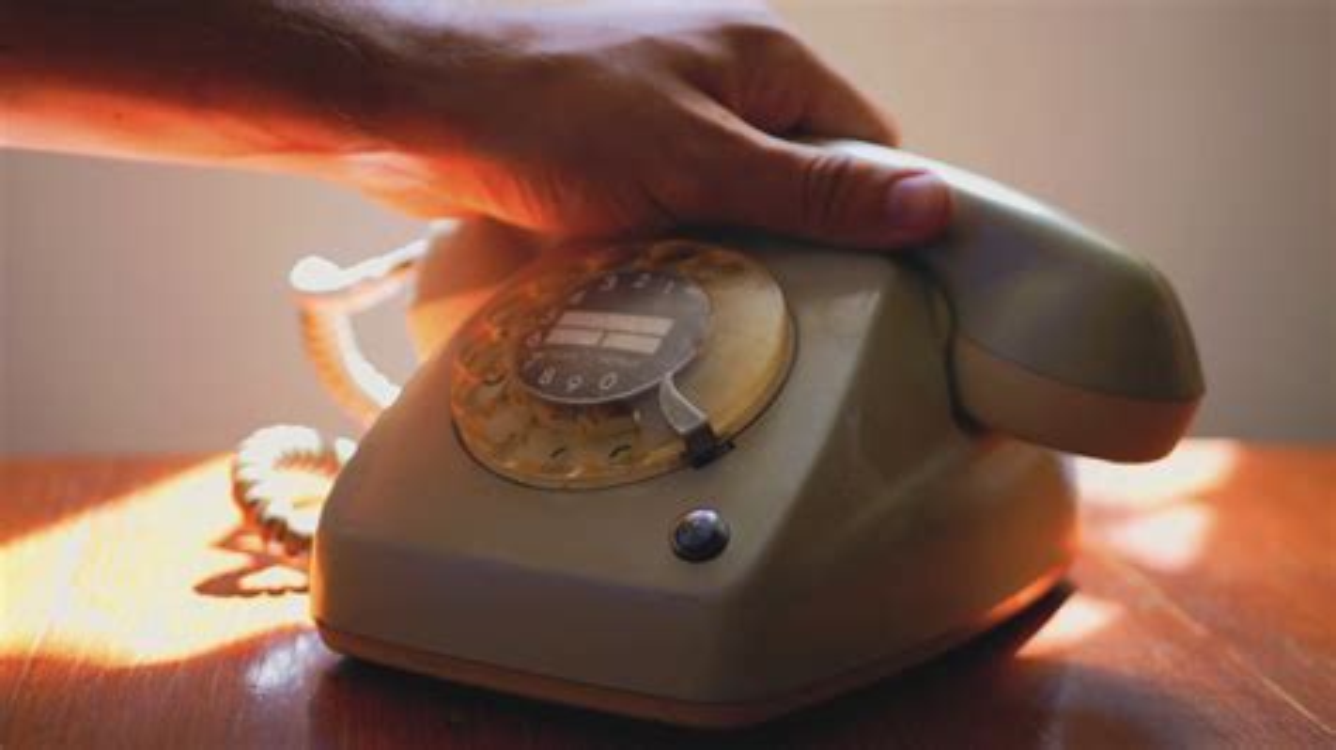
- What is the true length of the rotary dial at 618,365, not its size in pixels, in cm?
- That's around 8.4cm.
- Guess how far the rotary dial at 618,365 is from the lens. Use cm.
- Depth: 57.0cm.
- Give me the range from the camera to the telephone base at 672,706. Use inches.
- Close to 20.3in.
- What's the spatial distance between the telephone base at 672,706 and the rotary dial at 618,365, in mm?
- About 93mm apart.
